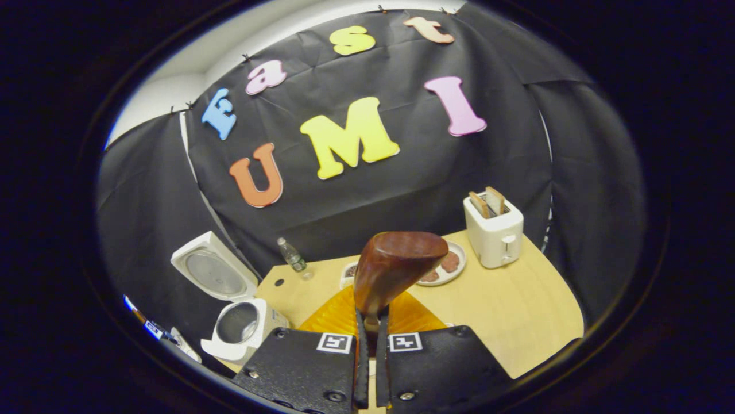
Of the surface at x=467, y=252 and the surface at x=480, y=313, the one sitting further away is the surface at x=467, y=252.
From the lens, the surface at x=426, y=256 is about 6.6 cm away.
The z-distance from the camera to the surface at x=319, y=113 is 67.1 cm.
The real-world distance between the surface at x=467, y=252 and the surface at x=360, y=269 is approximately 56.5 cm.
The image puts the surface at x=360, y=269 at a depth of 8.1 cm.
